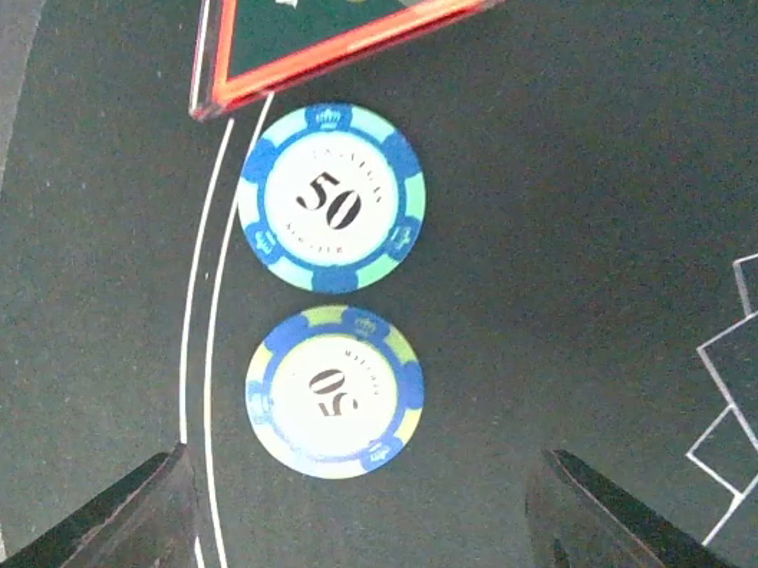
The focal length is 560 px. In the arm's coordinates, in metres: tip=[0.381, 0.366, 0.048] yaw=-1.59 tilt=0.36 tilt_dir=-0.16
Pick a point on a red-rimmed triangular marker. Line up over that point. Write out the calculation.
Red-rimmed triangular marker: at (297, 7)
Going straight down, the gripper lands at: (355, 415)
Offset right in the image ≈ -0.012 m
Offset up in the image ≈ 0.087 m
Image right, in the arm's axes = (cos(yaw), sin(yaw)) = (cos(-1.59), sin(-1.59)) = (-0.019, -1.000)
Image up, in the arm's axes = (-sin(yaw), cos(yaw)) = (1.000, -0.019)
Move = offset right · image right + offset up · image up = -0.012 · (-0.019, -1.000) + 0.087 · (1.000, -0.019) = (0.087, 0.010) m
New position = tip + move = (0.381, 0.366) + (0.087, 0.010) = (0.468, 0.376) m
Length of the move = √(0.087² + 0.010²) = 0.088 m
Lined up before the move (within 0.02 m)? 0.088 ≥ 0.02, so no
